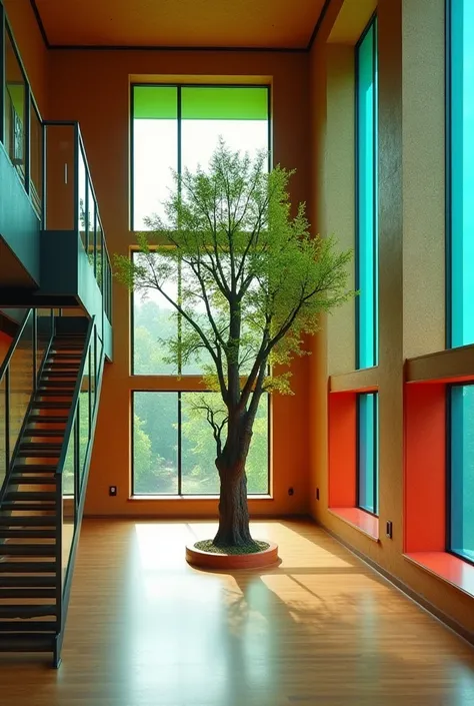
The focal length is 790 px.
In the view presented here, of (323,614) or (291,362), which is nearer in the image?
(323,614)

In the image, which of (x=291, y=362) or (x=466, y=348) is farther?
(x=291, y=362)

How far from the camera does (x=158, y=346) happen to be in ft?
44.2

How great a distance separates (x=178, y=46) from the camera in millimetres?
13586

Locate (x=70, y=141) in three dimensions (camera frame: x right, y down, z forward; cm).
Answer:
(-150, -190, 715)

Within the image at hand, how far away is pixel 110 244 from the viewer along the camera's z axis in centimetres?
1337

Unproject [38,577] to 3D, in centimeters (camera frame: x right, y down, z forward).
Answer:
(-156, 176, 621)

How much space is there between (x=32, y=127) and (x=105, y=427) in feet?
25.6

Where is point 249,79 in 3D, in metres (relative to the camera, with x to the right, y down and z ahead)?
(0.22, -4.76, 13.83)

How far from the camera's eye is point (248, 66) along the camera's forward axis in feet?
45.0

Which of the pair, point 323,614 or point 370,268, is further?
point 370,268

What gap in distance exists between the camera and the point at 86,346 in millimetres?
7512

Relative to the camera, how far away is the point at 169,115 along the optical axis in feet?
45.4

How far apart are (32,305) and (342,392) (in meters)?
5.87

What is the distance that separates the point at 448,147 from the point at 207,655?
5383mm

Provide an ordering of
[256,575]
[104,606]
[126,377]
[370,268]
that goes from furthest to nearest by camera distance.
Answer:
[126,377], [370,268], [256,575], [104,606]

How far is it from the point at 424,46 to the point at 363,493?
6047mm

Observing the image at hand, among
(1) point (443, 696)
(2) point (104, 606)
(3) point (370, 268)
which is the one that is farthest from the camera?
(3) point (370, 268)

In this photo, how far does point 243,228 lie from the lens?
1014cm

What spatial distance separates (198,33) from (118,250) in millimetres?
3826

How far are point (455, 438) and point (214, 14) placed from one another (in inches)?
323

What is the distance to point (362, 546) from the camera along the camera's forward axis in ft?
31.7

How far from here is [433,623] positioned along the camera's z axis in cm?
683
